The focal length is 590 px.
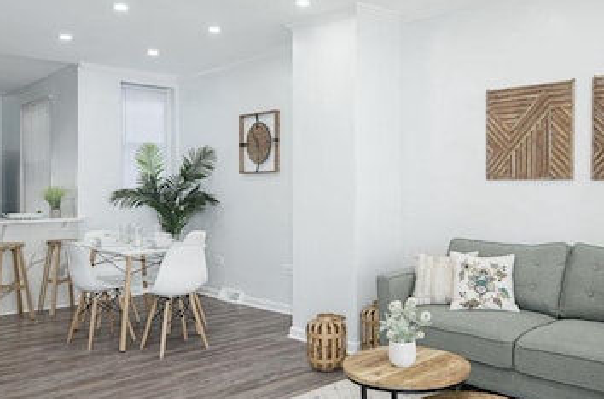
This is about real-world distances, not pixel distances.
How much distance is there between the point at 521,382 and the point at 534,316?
0.53 m

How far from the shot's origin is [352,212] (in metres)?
4.72

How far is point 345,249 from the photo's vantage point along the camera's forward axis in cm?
481

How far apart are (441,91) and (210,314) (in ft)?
11.1

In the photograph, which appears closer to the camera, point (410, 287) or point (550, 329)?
point (550, 329)

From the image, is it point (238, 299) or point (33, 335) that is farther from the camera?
point (238, 299)

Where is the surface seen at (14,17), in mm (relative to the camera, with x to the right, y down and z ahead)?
(-2481, -1589, 5258)

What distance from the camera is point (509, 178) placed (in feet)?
14.0

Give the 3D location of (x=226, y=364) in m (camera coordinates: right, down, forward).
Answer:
(-0.55, 1.23, 4.59)

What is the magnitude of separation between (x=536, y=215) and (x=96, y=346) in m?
3.70

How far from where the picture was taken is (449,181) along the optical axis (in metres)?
4.67

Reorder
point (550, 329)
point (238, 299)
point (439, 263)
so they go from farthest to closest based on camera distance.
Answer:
1. point (238, 299)
2. point (439, 263)
3. point (550, 329)

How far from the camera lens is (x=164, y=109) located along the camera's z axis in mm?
7987

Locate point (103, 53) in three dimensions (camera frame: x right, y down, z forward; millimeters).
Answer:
(-2179, -1625, 6641)

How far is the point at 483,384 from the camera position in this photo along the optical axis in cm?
351

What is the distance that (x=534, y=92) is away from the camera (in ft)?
13.4

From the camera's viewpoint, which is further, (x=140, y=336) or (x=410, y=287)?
(x=140, y=336)

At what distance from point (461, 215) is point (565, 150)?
984 millimetres

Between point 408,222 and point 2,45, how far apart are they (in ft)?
14.9

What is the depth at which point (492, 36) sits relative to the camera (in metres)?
4.34

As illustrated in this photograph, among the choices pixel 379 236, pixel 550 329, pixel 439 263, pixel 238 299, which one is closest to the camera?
pixel 550 329

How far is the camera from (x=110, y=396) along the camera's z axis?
3.96 meters

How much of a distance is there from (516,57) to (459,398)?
8.64ft
